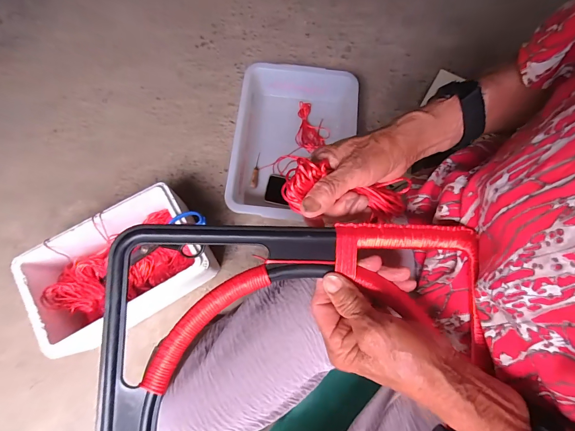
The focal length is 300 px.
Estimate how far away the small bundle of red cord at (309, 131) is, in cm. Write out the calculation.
Edge pixels: (310, 103), (306, 150)
True size ≈ 13.3 cm
Size in the image = √((310 − 306)² + (150 − 103)²) = 47 px
Depth = focal length × true size / size in the image = 300 × 13.3 / 47 = 84.9 cm
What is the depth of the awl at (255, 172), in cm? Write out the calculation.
Edge pixels: (258, 153), (253, 188)
True size ≈ 9.4 cm
Size in the image = √((258 − 253)² + (188 − 153)²) = 35 px
Depth = focal length × true size / size in the image = 300 × 9.4 / 35 = 80.6 cm
